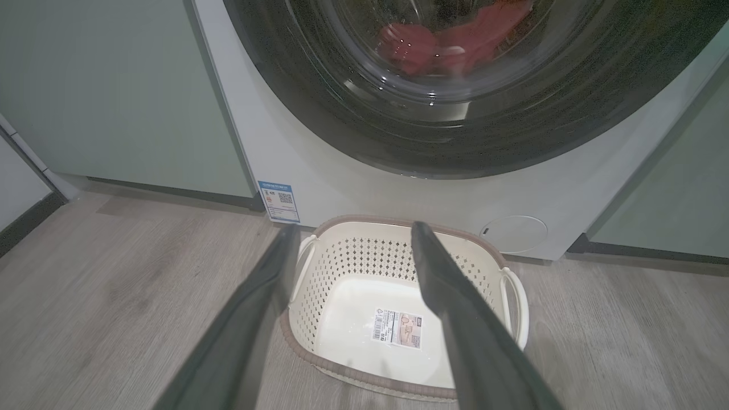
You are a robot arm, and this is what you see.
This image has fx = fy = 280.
**Question:** From where the camera stands, is the spot at pixel (168, 222) or the spot at pixel (390, 64) closer?
**Answer:** The spot at pixel (390, 64), it seems.

**Question:** depth of the spot at pixel (423, 115)
**Answer:** 0.375 meters or so.

**Question:** What's the distance from my viewpoint to the spot at pixel (483, 124)?
**Answer:** I'd estimate 0.360 meters.

**Question:** How far is the spot at pixel (298, 361) from where the picture was taken?
**Answer:** I'd say 0.474 meters.

**Question:** Give me the depth of the spot at pixel (293, 317).
**Answer:** Somewhere near 0.388 meters.

